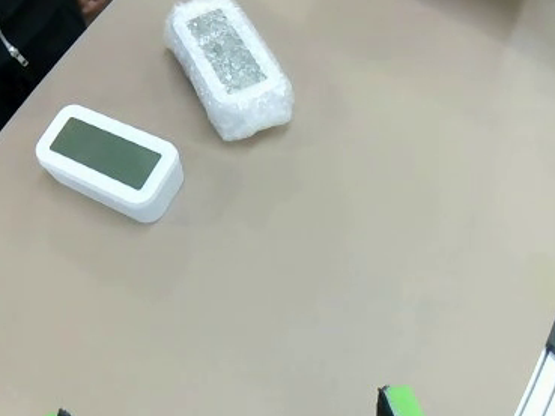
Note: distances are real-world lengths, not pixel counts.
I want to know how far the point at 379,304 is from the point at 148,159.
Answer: Roughly 245 millimetres.
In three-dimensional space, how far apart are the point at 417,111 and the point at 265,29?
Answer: Roughly 193 millimetres.
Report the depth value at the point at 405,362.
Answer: Roughly 456 millimetres.
